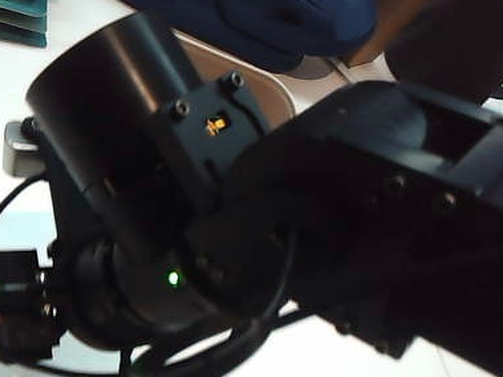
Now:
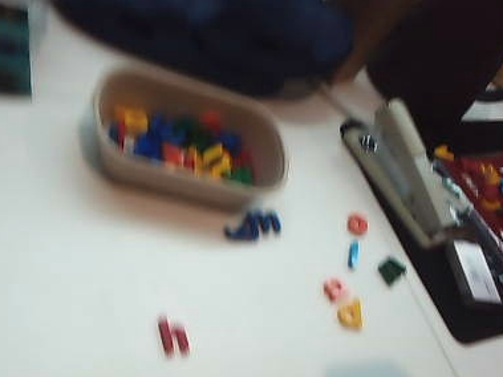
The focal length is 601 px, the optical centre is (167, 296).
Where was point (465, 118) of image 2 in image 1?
[477, 114]
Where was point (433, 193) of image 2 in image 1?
hidden
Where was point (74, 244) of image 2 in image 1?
hidden
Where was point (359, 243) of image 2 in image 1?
hidden
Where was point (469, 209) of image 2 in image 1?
hidden
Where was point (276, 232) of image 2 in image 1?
hidden
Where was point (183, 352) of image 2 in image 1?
hidden
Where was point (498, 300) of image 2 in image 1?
hidden
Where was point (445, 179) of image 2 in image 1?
hidden
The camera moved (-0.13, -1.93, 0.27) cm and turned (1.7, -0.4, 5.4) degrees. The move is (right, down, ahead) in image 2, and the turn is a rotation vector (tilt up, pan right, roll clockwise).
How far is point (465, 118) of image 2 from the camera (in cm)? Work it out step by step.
In image 1: (477, 114)
Lens distortion: small
With the camera's turn undone = (477, 114) rotated by (-1.7, 0.4, -5.4) degrees = (462, 104)
Parallax in y = 104 - 118 = -14 px
Pixels from centre = 104 - 296 = -192 px
Depth = (focal length * move down - pixels from centre * move ahead) / parallax = (601 * (-1.93) - (-192) * 0.27) / (-14) = (-1159.93 - (-51.84)) / (-14) = -1108.09 / (-14) = 79.1 cm
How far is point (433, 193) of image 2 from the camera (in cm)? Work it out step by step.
In image 1: hidden, so can't triangulate
Depth ≈ 63.5 cm
